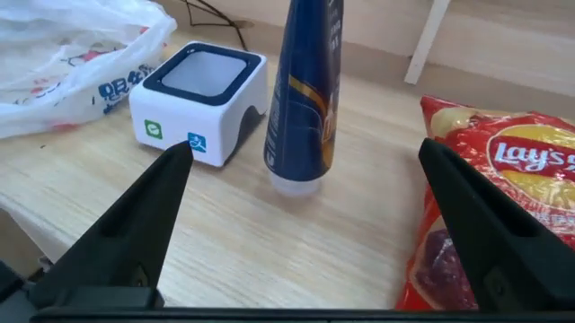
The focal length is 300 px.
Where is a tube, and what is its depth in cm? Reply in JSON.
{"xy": [305, 99], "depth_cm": 18.6}
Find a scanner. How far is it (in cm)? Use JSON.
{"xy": [199, 101], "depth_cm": 25.4}
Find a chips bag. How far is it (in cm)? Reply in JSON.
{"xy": [530, 187], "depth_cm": 18.5}
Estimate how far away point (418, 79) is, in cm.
44.1
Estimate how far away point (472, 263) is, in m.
0.087
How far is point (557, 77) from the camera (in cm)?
42.4
